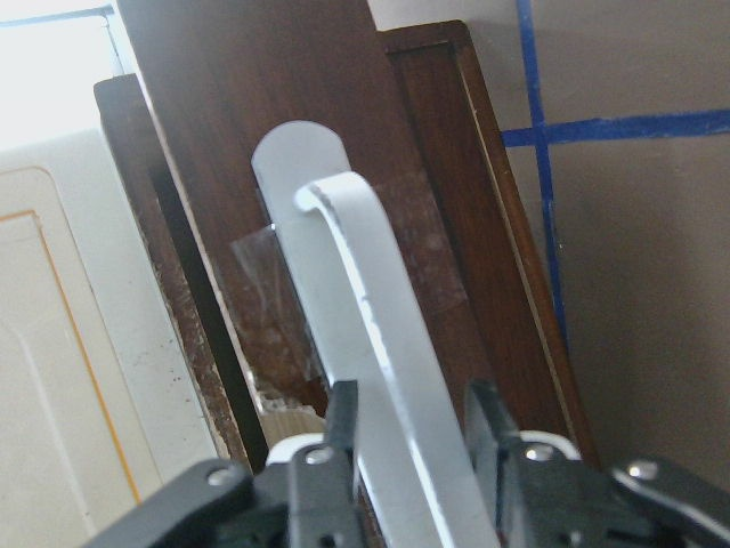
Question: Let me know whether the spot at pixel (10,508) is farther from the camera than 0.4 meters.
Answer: No

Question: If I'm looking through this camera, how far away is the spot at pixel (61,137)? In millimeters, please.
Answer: 241 millimeters

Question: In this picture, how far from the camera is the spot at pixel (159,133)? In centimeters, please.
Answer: 15 centimeters

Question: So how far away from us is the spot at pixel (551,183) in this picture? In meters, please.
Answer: 0.29 meters

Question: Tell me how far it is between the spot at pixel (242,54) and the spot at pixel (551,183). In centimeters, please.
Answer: 19 centimeters

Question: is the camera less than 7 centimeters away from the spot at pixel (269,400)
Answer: No

